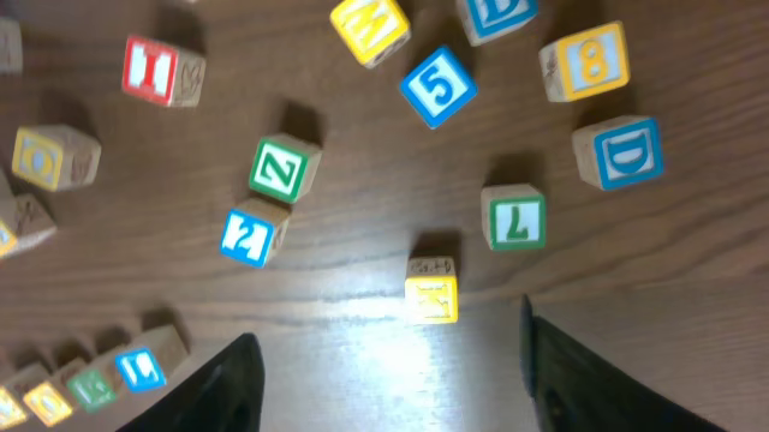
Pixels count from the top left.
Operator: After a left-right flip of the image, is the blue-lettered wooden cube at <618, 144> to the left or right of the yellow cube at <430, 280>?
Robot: left
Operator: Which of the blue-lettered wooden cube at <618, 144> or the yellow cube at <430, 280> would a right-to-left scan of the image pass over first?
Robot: the blue-lettered wooden cube
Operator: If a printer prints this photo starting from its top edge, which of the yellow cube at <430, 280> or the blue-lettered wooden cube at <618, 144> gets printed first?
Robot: the blue-lettered wooden cube
